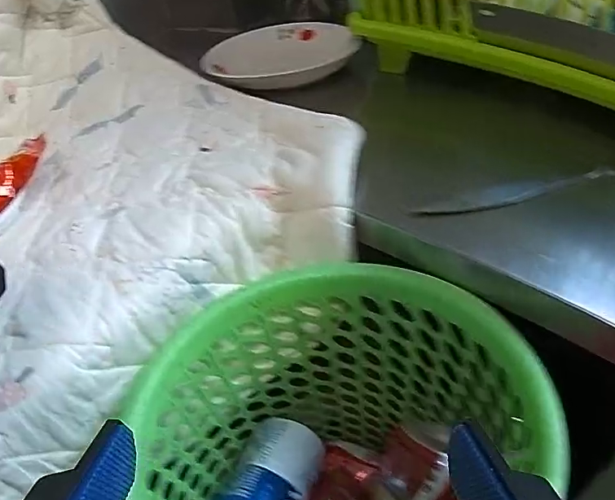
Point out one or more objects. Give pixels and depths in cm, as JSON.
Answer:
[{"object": "red wrapper", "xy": [1, 186], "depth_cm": 38.6}, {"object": "green perforated basket", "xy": [208, 313], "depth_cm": 34.5}, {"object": "white bowl", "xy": [282, 56], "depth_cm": 58.6}, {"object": "blue can", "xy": [270, 475], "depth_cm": 34.4}, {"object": "knife", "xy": [518, 195], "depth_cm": 35.4}, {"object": "quilted cloth", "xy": [127, 199], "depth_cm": 39.8}]

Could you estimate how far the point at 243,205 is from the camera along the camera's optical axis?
37.2 cm

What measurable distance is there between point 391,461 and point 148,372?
0.179m

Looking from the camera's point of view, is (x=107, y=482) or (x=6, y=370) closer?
(x=107, y=482)

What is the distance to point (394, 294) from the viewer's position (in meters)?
0.355

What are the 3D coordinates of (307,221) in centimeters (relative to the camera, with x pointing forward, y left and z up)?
(36.7, 0.0, 2.1)

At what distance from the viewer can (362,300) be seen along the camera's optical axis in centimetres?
36.8

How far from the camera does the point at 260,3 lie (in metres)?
0.728

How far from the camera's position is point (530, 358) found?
11.17 inches

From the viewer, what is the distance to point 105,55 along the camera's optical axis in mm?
570

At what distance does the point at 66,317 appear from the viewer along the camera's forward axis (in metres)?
0.309

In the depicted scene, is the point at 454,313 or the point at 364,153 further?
the point at 364,153

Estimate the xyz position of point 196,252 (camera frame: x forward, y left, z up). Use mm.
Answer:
(348, 78, -1)

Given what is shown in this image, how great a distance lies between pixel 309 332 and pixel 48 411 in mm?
203

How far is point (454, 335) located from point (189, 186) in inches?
9.17

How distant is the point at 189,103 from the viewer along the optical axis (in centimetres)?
50.3

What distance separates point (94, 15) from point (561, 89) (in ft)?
1.851

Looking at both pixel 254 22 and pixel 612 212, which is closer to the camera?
pixel 612 212
